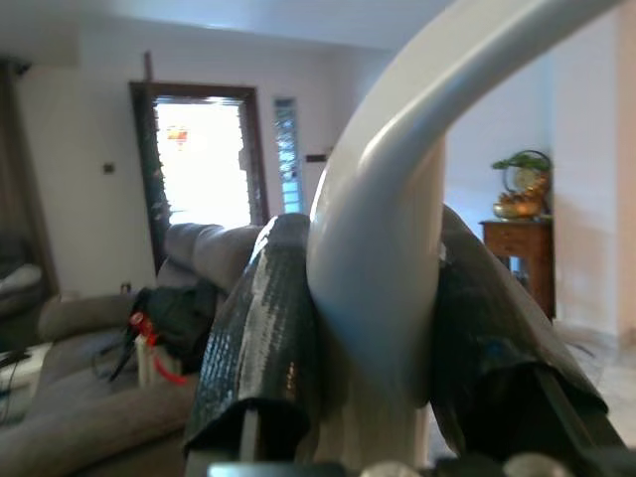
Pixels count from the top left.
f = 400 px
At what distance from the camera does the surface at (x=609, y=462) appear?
Close to 9.0 cm.
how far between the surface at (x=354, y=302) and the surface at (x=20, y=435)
roughly 113.3 cm
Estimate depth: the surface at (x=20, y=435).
It's roughly 87.9 cm from the lens.
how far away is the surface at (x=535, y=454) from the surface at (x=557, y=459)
approx 0.8 cm
